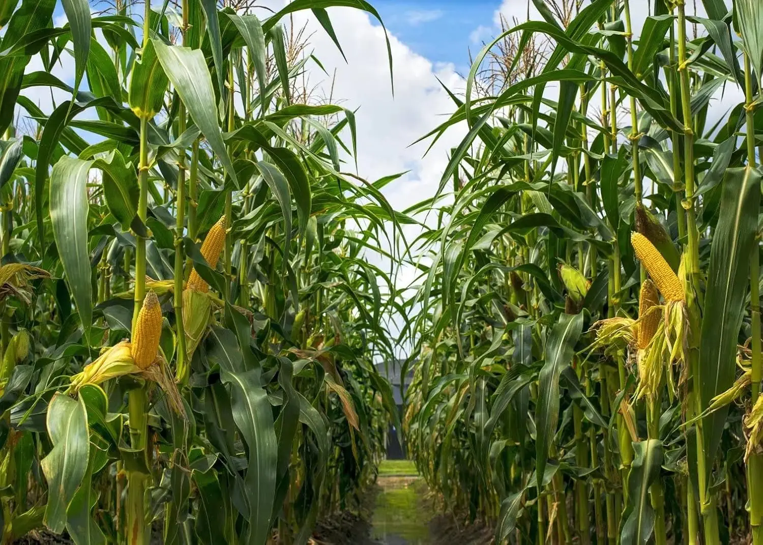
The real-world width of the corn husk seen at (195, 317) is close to 6.4 cm.
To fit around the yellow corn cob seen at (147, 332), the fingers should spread 5.3 cm.
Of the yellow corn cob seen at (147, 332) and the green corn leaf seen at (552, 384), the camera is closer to the yellow corn cob.
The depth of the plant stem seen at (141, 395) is 214.2 cm.
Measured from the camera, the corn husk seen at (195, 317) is 223.9 cm away.
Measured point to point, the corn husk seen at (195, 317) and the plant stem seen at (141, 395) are 21.0 cm apart.
